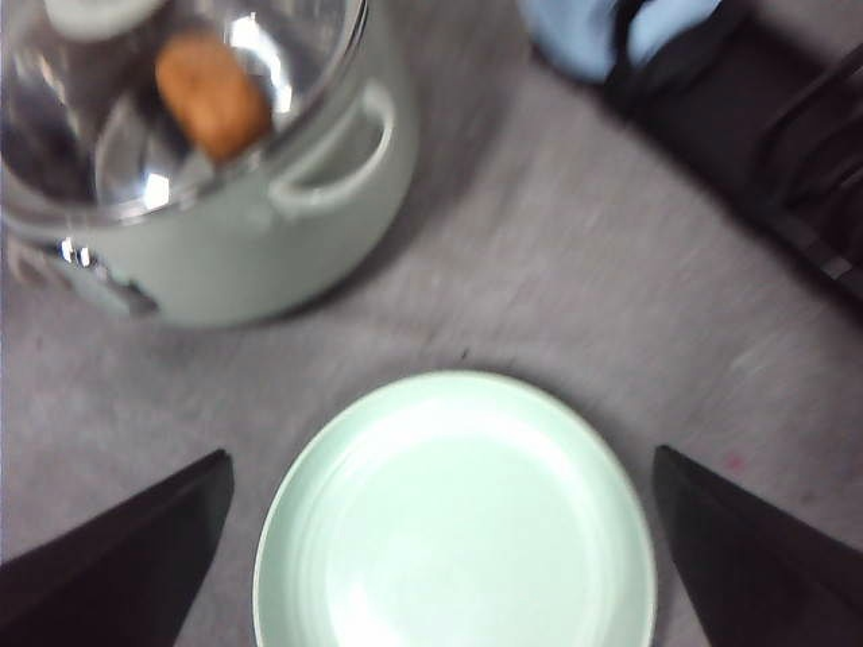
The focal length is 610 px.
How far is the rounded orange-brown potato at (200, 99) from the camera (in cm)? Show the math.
Actual size ≈ 4.9 cm
Edges: (175, 118), (242, 69)
Size in the image = sqrt((242 - 175)^2 + (118 - 69)^2) = 83 px
Depth = focal length * actual size / size in the image = 610 * 4.9 / 83 = 36.0 cm
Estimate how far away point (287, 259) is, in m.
0.329
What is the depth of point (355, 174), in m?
0.292
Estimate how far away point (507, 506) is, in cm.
32.5
